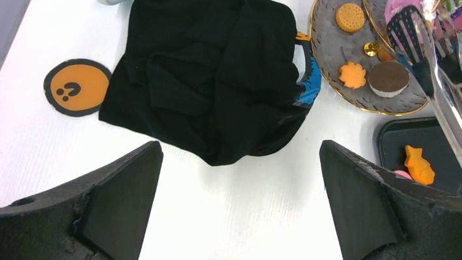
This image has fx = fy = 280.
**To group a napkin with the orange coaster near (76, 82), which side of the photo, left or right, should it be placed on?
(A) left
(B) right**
A

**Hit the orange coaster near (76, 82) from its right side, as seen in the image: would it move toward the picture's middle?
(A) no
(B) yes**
A

